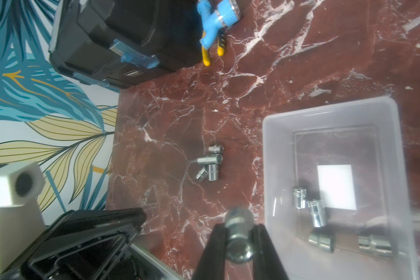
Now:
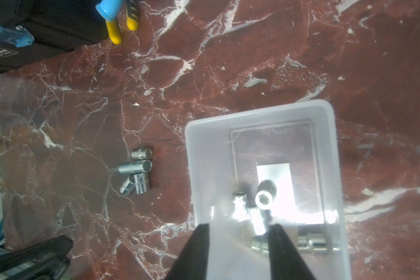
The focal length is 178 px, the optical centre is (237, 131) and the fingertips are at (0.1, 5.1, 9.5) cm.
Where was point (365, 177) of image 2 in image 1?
out of view
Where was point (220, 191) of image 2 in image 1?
[280, 185]
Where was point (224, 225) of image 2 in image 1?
[281, 217]
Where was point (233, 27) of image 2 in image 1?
[302, 49]
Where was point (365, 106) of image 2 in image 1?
out of view
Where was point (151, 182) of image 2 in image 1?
[220, 173]
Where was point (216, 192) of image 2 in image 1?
[277, 186]
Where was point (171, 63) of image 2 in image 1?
[247, 78]
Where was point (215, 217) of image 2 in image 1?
[275, 208]
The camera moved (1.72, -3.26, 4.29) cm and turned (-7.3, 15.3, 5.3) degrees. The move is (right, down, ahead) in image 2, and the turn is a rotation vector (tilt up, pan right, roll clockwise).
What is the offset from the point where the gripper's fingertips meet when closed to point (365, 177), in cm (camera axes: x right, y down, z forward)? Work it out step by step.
Match in image 1: out of view, so can't triangulate
Depth by eye ≈ 16.4 cm
Right of the camera ≈ 11.8 cm
Down from the camera ≈ 4.0 cm
Offset = (right, down, depth) - fingertips = (11.8, 4.0, 16.4) - (0.1, 5.1, 9.5) = (11.7, -1.1, 6.9) cm
Between the fingers? no
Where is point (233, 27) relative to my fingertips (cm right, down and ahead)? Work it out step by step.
Match in image 1: (302, 49)
Lens distortion: small
With the camera's turn undone = (302, 49) rotated by (7.3, -15.3, -5.3) degrees = (246, 21)
Disparity in x = 246 - 233 = 13 px
Pixels from centre = 246 - 237 = 9 px
Depth = (focal length * move right - pixels from centre * move ahead) / disparity = (178 * 1.72 - 9 * 4.29) / 13 = (306.16 - 38.61) / 13 = 267.55 / 13 = 20.6 cm
Right of the camera ≈ -0.4 cm
Down from the camera ≈ -11.3 cm
Offset = (right, down, depth) - fingertips = (-0.4, -11.3, 20.6) - (0.1, 5.1, 9.5) = (-0.5, -16.4, 11.1) cm
Between the fingers? no
